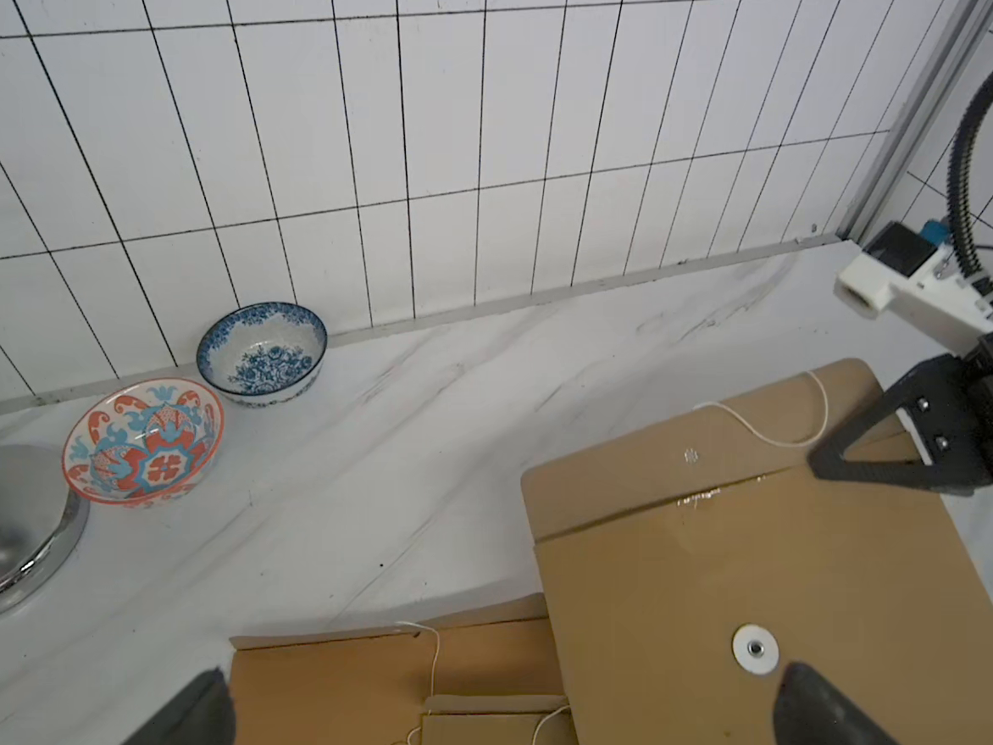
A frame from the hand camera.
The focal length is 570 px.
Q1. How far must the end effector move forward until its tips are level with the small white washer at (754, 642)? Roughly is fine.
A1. approximately 148 millimeters

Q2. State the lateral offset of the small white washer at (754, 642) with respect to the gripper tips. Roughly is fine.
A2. 146 millimeters to the right

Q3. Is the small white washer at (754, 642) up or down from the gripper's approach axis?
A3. down

